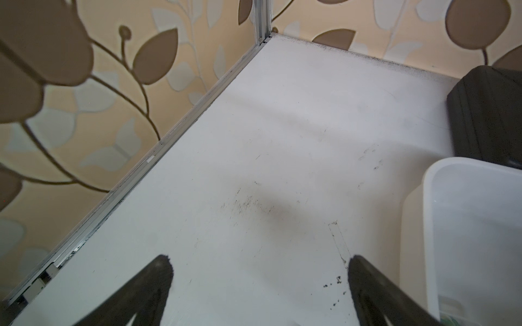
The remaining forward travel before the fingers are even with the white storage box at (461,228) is 10 centimetres.
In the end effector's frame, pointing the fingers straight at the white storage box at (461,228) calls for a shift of 25 centimetres right and 8 centimetres down.
